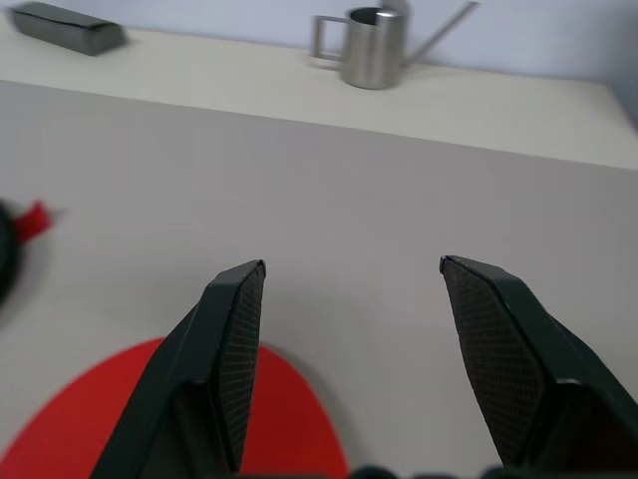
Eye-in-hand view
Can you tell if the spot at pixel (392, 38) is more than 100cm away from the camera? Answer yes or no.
no

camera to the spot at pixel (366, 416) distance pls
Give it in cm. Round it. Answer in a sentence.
That's 18cm.

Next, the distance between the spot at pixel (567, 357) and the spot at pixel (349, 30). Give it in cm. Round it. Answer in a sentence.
They're about 48cm apart.

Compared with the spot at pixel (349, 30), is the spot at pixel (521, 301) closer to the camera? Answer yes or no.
yes

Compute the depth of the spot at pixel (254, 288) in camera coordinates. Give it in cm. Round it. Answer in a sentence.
That's 9cm.

